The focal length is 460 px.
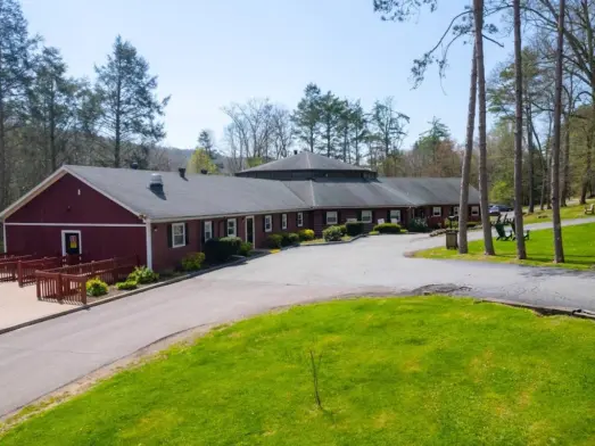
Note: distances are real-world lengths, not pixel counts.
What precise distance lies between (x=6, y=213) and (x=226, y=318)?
16727 millimetres

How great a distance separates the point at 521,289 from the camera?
13.2 m

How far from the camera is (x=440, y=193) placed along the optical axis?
4522cm

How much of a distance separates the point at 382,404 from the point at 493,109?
45925 millimetres

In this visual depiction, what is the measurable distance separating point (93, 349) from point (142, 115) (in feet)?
124

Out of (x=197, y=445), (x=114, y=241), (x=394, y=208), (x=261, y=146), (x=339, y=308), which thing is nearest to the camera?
(x=197, y=445)

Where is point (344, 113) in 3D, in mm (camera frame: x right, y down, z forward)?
(6611, -15540, 65459)

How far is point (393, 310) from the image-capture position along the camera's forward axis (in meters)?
11.4

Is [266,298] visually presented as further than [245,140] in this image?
No

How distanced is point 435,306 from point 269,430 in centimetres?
653

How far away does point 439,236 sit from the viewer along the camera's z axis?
1307 inches

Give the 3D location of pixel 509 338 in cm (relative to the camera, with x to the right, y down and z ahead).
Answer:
(390, 213, 851)

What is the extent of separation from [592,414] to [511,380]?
121 cm

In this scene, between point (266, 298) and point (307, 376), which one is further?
point (266, 298)

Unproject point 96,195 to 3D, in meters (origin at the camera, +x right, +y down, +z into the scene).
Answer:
(-9.27, -1.28, 21.37)

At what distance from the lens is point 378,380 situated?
7406 mm

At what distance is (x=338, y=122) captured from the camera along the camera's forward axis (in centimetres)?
6596

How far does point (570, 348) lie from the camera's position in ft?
25.5

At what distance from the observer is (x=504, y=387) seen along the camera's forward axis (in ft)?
22.0

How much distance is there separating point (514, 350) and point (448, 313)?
2775 mm

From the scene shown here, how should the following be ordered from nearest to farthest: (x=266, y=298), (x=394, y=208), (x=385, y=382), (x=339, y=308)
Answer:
(x=385, y=382)
(x=339, y=308)
(x=266, y=298)
(x=394, y=208)

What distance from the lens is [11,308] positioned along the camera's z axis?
48.5ft
